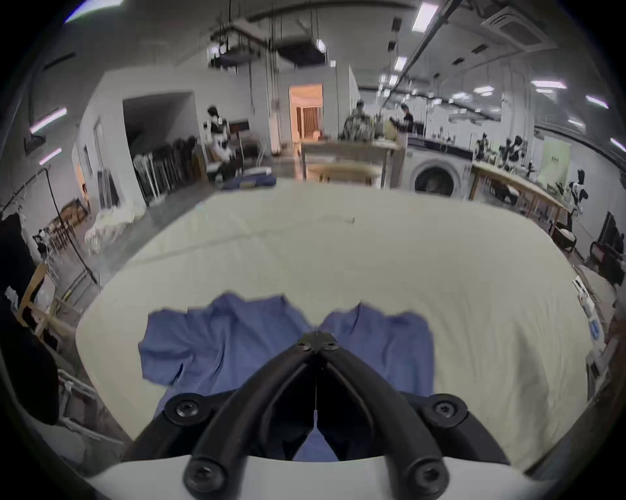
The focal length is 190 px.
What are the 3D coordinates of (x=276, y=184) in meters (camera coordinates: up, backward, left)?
(0.333, -0.886, 0.185)

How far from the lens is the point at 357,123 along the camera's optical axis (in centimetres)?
129.5

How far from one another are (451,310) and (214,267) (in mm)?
534

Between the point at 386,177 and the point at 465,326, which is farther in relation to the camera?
the point at 386,177

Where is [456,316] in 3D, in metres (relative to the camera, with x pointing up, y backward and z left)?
(-0.133, -0.286, -0.288)

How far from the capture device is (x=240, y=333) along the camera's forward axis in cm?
27.2

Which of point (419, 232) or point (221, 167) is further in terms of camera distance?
point (221, 167)

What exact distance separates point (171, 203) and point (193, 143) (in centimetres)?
147.8

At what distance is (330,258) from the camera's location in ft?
1.412

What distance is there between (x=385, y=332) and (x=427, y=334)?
8.2cm

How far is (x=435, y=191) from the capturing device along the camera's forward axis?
1.270 m

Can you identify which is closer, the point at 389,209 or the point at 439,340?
the point at 439,340

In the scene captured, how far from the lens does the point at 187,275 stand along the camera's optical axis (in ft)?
1.241

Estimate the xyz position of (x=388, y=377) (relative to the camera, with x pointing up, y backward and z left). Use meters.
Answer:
(-0.188, -0.218, -0.111)

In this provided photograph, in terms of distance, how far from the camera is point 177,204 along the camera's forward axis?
8.794ft

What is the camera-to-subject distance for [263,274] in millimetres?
390

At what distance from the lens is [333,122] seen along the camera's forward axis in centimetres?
505.6

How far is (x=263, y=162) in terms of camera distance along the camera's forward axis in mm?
4391

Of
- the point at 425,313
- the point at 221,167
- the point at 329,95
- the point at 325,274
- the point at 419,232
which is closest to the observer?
the point at 425,313

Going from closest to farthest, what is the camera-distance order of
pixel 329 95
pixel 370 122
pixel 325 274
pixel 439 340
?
pixel 439 340
pixel 325 274
pixel 370 122
pixel 329 95

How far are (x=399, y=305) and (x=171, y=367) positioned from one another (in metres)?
0.427

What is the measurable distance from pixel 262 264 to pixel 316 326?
19.5 cm

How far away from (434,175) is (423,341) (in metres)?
1.420
